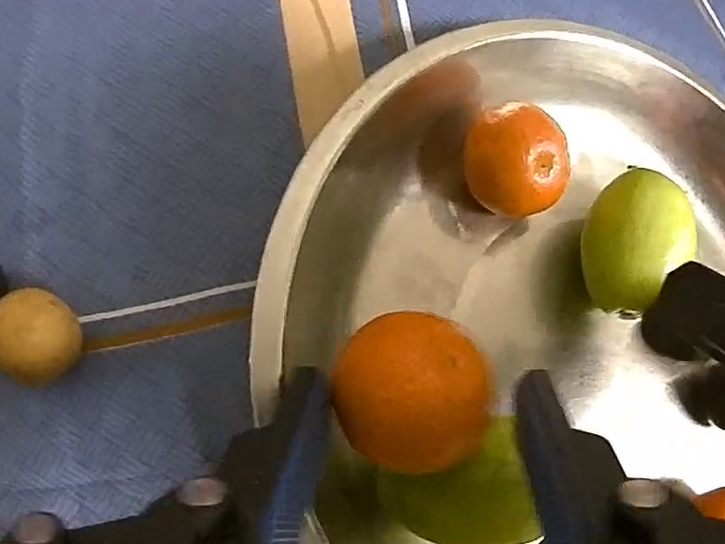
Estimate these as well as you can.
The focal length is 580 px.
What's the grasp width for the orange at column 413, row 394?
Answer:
1.3 in
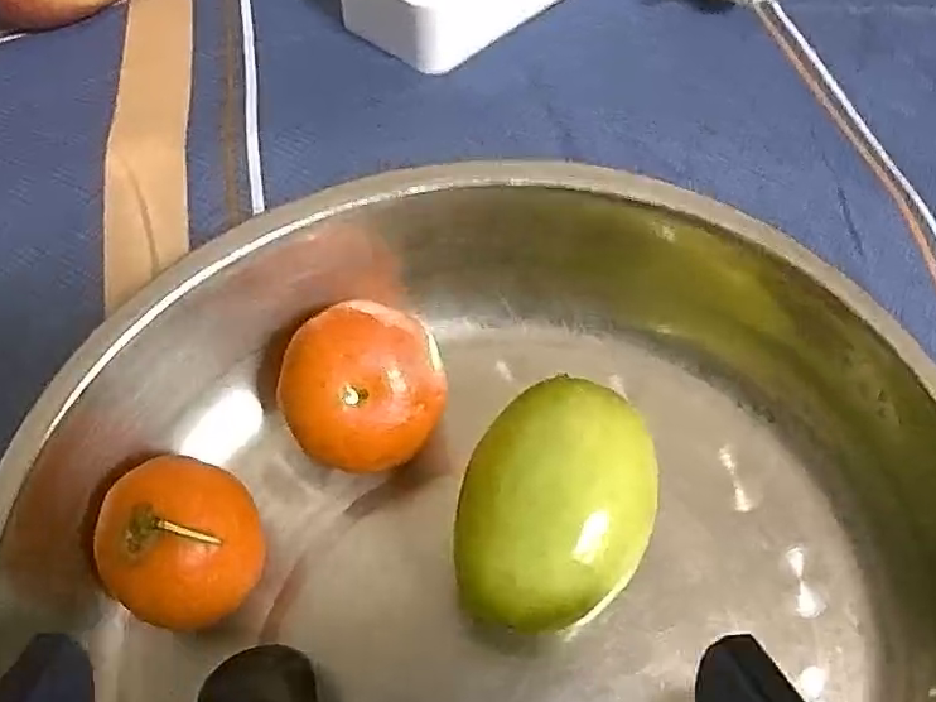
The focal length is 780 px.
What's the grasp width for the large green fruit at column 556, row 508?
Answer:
1.5 in
